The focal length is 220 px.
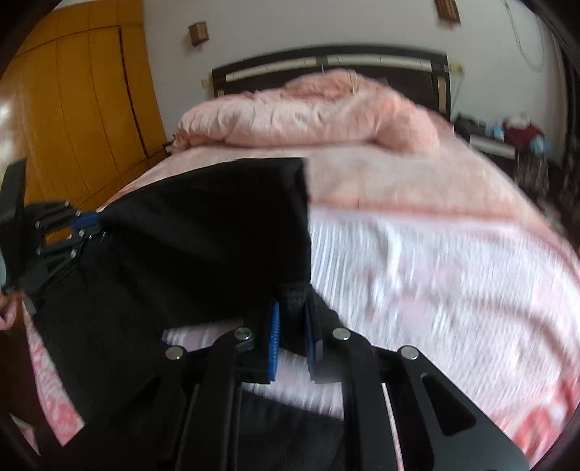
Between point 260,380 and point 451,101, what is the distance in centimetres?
192.4

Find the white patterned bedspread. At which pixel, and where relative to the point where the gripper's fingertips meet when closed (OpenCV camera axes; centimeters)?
(435, 275), offset (19.7, 1.5, 12.8)

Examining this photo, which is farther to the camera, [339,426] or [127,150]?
[127,150]

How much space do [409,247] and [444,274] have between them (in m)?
0.071

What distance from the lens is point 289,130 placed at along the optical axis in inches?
29.71

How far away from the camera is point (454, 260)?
26.9 cm

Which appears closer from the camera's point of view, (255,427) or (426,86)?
(255,427)

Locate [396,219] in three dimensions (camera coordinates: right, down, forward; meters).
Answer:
(0.186, -0.033, 0.364)

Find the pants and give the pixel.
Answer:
(203, 232)

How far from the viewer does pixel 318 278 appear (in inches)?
11.46

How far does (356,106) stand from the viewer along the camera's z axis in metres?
0.667

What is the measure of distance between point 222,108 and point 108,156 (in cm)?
140.0

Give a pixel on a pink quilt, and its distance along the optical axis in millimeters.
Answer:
(308,112), 746 millimeters

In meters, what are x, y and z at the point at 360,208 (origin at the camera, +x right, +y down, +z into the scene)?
(0.133, -0.056, 0.411)

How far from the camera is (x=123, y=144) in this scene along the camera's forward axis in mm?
1543

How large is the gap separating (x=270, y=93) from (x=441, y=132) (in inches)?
41.16

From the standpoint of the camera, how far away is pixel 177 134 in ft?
3.790

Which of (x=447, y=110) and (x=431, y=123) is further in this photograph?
(x=447, y=110)

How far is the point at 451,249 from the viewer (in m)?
0.286

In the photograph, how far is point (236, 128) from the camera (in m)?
0.843
